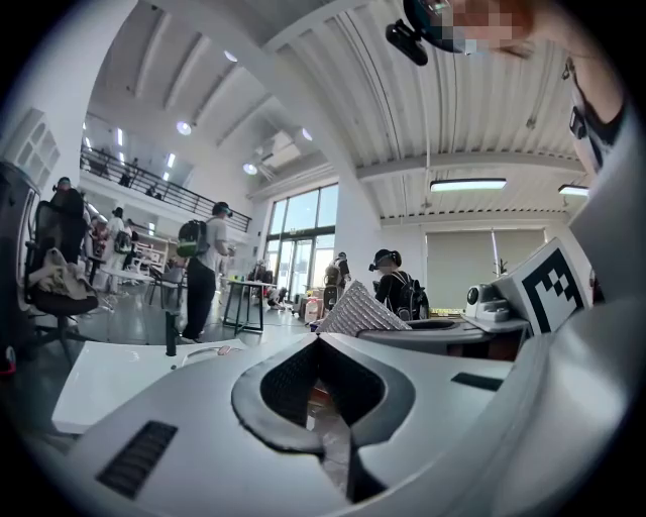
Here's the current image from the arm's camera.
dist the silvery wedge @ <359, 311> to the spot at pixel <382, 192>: 305.5 centimetres
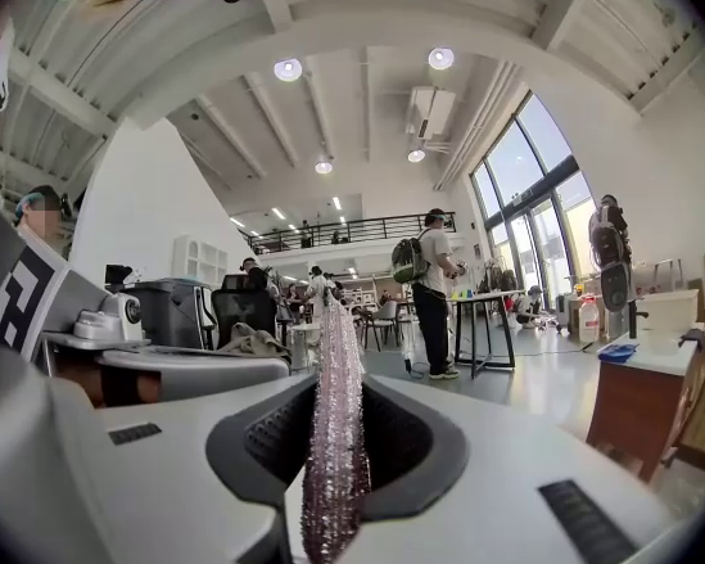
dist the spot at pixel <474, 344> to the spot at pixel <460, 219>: 562.0 centimetres
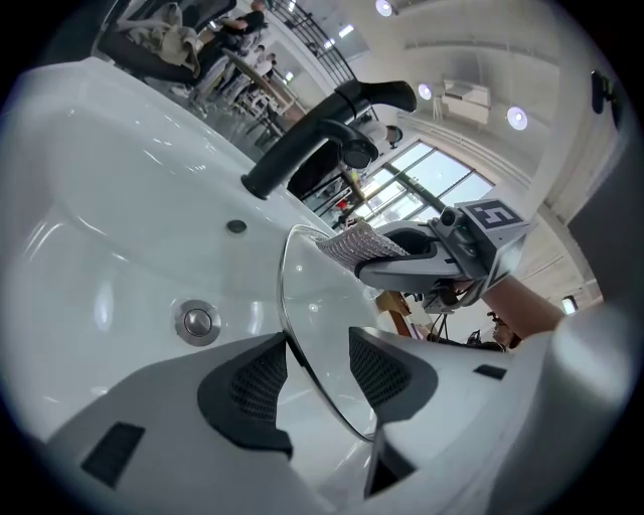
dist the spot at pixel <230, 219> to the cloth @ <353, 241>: 12.7 centimetres
